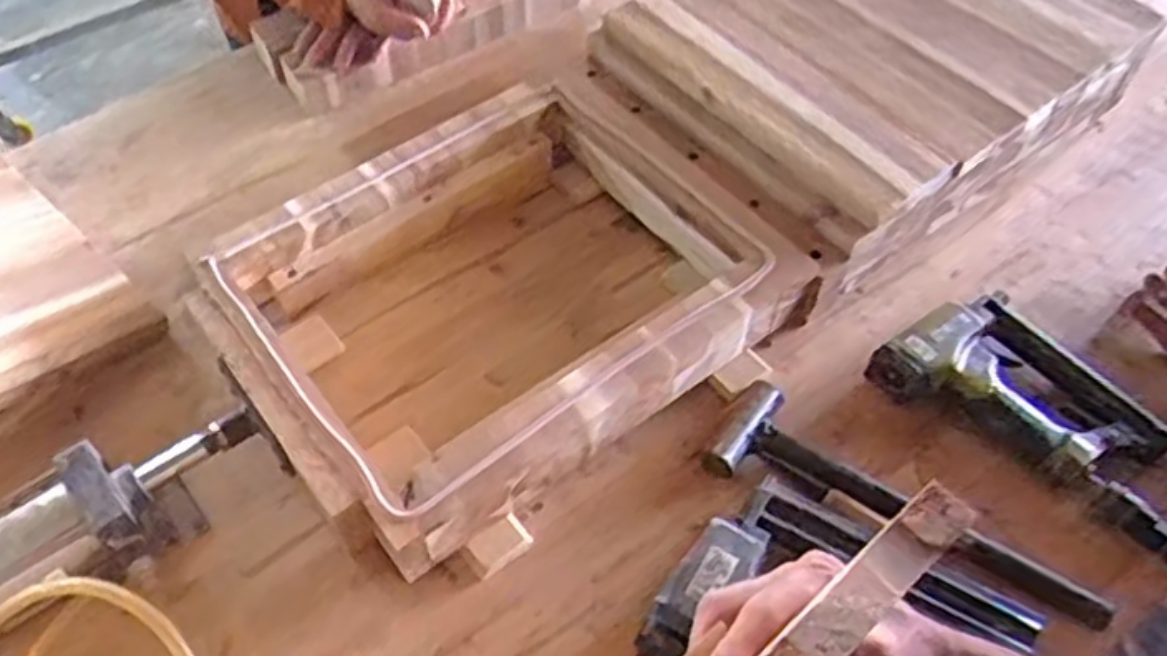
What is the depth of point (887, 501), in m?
0.685
